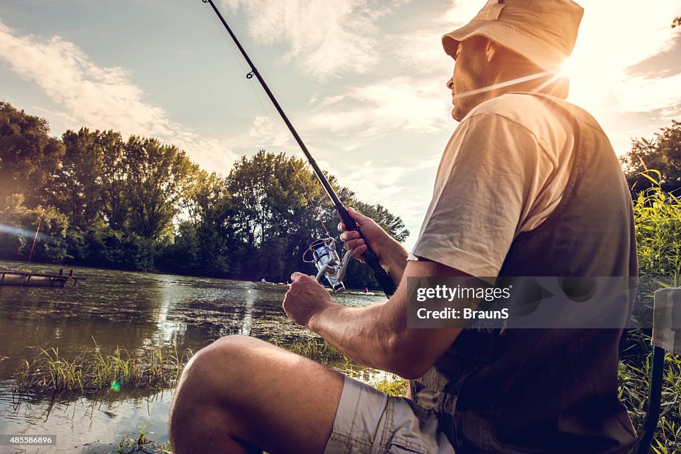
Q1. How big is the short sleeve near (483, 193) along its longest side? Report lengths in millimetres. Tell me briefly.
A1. Around 253 millimetres, longest side.

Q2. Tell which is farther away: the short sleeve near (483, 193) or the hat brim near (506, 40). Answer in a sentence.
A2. It's the hat brim.

